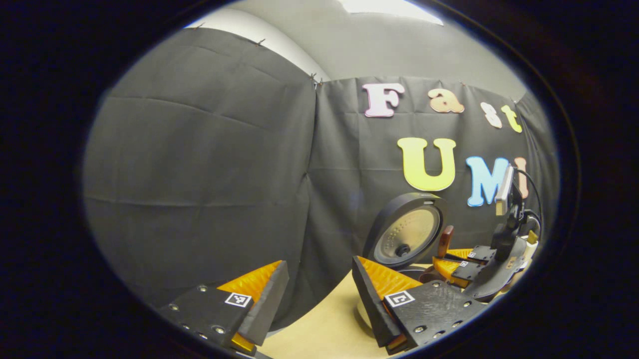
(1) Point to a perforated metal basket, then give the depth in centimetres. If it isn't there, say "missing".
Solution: missing
(2) Is the point at column 356, row 146 nearer the camera than the point at column 430, row 218, or is it the reverse?
Solution: the point at column 430, row 218
(3) how far the point at column 322, row 181 from the point at column 420, row 223
Solution: 66.1 cm
(4) Q: distance between the black rice cooker at column 405, row 233 and the point at column 375, row 73? If it isn't there, say "missing".
Solution: 291.3 cm
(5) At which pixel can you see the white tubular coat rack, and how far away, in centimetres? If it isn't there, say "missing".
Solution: missing
